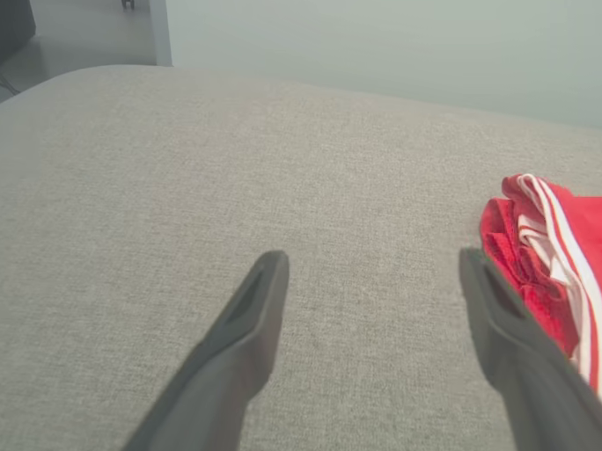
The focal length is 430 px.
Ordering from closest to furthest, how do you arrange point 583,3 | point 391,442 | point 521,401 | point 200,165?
point 521,401, point 391,442, point 200,165, point 583,3

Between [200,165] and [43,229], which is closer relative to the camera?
[43,229]

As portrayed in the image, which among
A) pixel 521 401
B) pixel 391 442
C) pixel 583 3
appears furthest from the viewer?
pixel 583 3

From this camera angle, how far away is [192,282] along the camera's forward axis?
0.238m

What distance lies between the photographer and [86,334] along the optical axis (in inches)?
8.58

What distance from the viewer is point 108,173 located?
313mm

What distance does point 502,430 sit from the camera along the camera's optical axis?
180mm

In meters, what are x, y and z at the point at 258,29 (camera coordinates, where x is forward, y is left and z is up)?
(0.698, 0.068, 0.315)

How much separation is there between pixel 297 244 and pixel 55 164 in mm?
183

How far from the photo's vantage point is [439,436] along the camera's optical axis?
7.09 inches

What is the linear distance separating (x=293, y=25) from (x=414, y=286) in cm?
57.5

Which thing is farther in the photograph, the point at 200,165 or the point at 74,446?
the point at 200,165

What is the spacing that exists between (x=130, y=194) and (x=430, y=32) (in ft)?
1.818

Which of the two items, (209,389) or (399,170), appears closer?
(209,389)

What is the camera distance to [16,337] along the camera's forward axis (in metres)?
0.218

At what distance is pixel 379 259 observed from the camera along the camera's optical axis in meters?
0.248

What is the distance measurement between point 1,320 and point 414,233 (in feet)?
0.702

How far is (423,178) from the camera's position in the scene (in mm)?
313

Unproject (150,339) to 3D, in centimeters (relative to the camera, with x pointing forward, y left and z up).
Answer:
(21.5, 6.7, -5.2)

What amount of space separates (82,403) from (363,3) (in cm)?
63.5

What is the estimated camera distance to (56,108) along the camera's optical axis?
1.292 feet

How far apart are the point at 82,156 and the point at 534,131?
394 mm

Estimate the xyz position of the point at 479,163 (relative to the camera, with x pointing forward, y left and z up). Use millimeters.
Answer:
(335, -145, 50)
